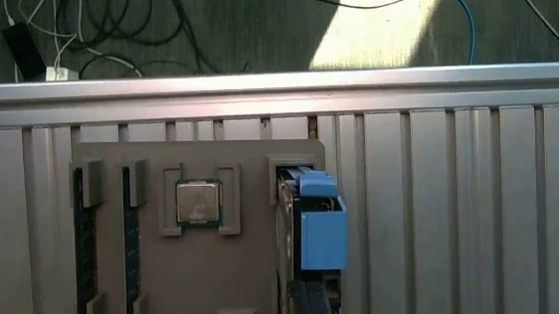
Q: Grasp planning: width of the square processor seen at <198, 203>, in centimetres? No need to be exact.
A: That'd be about 4 centimetres.
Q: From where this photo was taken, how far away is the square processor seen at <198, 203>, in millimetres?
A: It's about 312 millimetres away.
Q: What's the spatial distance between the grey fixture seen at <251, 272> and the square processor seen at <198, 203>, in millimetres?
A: Straight line: 74 millimetres.
